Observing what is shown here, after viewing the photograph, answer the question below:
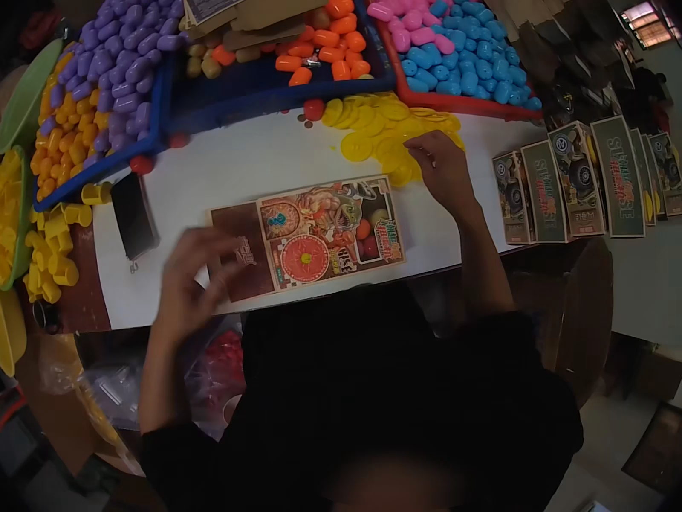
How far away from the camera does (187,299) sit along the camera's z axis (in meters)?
0.22

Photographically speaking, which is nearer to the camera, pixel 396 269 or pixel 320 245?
pixel 320 245

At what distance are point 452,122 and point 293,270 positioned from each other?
392 mm

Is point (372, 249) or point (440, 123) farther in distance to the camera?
point (440, 123)

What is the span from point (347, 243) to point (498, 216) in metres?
0.34

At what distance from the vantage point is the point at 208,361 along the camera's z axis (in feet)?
3.01

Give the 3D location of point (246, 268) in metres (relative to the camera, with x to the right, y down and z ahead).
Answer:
(-0.119, 0.016, 0.317)

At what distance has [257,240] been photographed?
325 mm

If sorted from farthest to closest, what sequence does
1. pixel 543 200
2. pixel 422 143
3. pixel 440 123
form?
1. pixel 440 123
2. pixel 543 200
3. pixel 422 143

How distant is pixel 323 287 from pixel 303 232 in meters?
0.12

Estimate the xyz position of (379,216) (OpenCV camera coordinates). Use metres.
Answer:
(0.055, -0.055, 0.365)

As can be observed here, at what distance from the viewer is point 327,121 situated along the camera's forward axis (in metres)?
0.39

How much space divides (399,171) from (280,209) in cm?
21.4

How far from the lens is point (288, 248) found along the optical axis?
1.100 ft

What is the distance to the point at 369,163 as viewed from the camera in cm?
43.7

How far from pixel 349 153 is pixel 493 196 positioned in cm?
30.8

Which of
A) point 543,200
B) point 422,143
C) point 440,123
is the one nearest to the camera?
point 422,143

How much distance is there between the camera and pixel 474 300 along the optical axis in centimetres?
34.5

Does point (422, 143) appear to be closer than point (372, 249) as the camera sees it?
Yes

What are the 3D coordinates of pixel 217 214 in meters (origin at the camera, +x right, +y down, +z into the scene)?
(-0.155, -0.052, 0.299)

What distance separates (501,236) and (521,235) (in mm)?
51

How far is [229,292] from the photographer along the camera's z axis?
0.30 meters

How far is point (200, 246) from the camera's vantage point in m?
0.22
